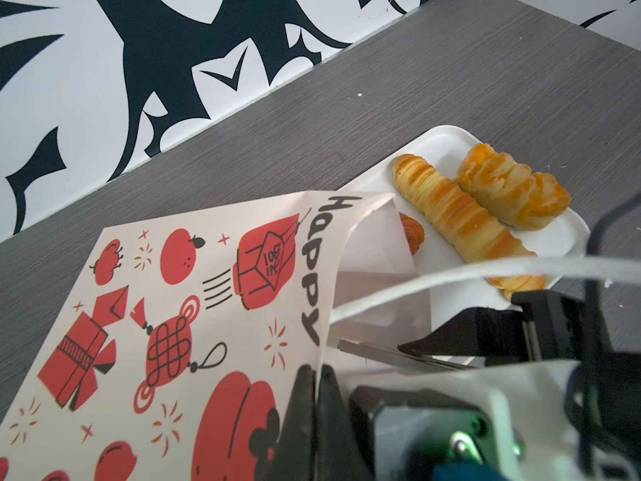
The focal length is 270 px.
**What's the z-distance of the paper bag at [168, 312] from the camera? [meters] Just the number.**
0.171

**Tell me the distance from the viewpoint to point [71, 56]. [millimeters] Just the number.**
306

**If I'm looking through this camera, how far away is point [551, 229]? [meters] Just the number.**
0.319

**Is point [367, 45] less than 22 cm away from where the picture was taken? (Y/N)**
N

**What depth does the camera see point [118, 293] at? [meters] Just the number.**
0.200

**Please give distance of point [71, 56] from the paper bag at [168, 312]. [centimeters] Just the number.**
35.0

